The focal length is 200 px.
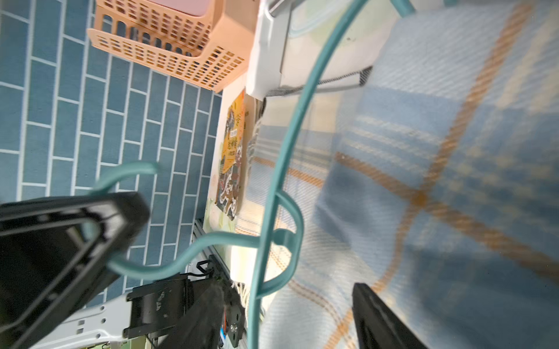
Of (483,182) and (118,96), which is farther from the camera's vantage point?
(118,96)

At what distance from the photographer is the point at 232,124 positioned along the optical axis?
436mm

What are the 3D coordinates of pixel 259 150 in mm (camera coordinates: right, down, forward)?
(-32, -40, 275)

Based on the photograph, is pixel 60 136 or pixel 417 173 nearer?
pixel 417 173

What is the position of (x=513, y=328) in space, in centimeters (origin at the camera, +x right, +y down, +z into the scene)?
(9.1, 5.4, 7.7)

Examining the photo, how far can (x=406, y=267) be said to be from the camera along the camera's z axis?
10.6 centimetres

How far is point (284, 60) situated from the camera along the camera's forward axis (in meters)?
0.309

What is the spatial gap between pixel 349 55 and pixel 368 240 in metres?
0.184

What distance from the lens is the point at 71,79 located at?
444mm

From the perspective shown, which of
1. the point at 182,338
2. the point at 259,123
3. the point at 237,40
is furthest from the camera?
the point at 237,40

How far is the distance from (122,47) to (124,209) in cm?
50.5

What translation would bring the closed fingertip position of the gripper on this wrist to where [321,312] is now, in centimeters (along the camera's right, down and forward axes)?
(2.8, 3.9, 4.9)

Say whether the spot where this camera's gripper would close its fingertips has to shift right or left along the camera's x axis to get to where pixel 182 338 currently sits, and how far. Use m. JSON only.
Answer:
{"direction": "left", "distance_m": 0.034}

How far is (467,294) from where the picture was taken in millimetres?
86

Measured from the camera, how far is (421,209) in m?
0.101

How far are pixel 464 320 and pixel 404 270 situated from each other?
0.091 feet

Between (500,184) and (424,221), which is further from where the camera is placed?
(424,221)

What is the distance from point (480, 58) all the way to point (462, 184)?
51mm

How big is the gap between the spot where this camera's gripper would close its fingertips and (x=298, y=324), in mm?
77

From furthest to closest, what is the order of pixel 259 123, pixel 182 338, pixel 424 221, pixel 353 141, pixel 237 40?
pixel 237 40 > pixel 259 123 > pixel 353 141 > pixel 424 221 > pixel 182 338

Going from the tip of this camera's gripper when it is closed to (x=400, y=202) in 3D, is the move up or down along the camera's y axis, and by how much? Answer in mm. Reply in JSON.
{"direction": "up", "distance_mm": 40}

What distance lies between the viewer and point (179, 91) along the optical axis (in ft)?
1.851

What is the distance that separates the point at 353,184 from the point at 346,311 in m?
0.082

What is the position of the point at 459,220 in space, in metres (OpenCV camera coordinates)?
(0.081, 0.017, 0.089)

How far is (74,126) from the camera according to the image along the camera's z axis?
0.461 meters

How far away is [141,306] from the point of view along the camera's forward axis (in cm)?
30.2

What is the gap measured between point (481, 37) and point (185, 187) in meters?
0.670
